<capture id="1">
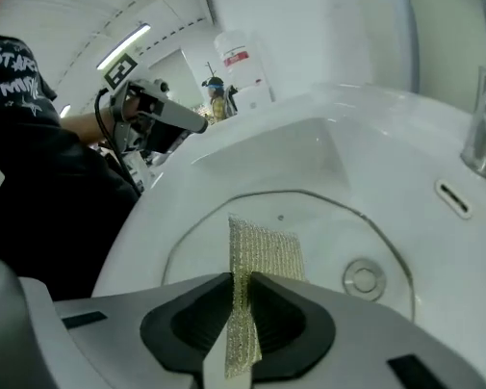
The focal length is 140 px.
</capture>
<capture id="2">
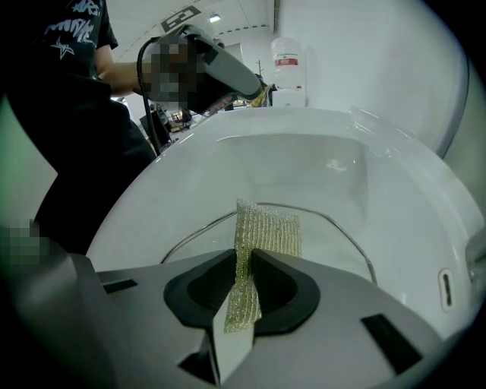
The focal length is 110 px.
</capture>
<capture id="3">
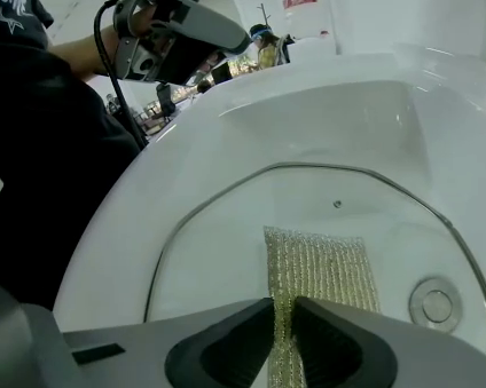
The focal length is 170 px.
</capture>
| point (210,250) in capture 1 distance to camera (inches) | 10.1 |
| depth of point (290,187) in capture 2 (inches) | 10.0 |
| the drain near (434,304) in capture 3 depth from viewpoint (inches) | 3.4 |
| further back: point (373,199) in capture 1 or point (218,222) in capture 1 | point (218,222) in capture 1 |
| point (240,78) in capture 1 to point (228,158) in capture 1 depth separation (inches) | 25.9 |
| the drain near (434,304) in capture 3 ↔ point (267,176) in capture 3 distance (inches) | 11.6 |
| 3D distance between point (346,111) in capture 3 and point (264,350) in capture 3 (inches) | 12.9 |
